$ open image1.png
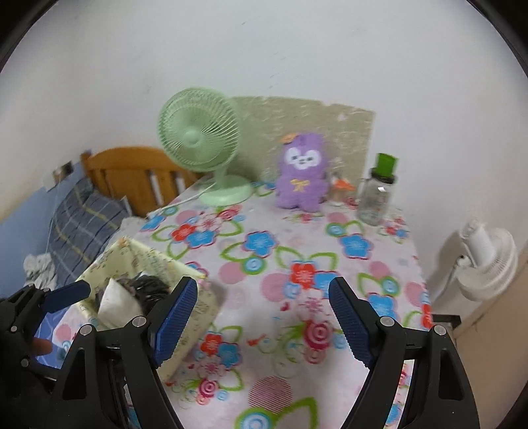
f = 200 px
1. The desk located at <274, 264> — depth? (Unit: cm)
39.6
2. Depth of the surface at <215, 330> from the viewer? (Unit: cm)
28.4
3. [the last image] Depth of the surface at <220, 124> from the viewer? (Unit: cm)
39.3
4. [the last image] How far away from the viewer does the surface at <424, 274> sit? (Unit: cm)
67.6
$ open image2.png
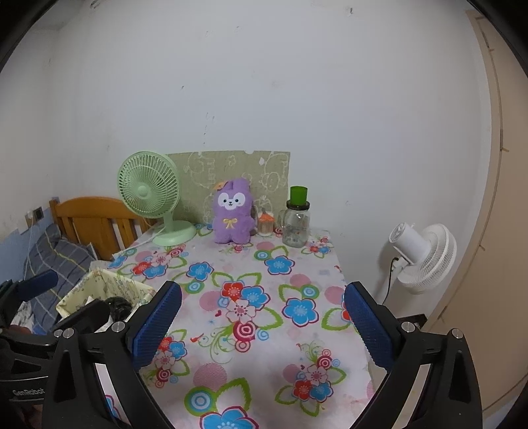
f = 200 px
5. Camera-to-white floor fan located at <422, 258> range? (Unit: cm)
55.4
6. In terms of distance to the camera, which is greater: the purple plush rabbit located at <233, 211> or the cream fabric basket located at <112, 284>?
purple plush rabbit
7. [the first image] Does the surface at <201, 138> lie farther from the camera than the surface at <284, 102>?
No.
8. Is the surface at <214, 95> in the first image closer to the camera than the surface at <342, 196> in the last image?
Yes.
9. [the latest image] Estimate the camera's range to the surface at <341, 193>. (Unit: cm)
70.0
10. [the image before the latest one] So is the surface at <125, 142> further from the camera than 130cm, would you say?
No.
